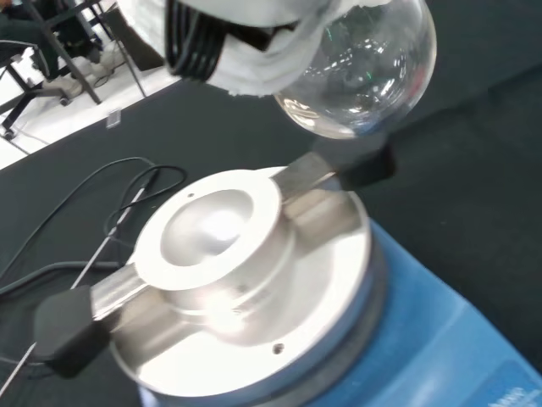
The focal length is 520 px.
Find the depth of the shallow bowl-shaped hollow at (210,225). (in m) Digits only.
0.264
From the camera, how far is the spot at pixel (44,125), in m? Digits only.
2.777
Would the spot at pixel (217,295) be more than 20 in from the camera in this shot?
No.
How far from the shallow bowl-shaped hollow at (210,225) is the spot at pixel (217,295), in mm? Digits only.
51
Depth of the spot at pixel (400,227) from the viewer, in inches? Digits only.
14.3
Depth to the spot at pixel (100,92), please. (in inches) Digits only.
111.4
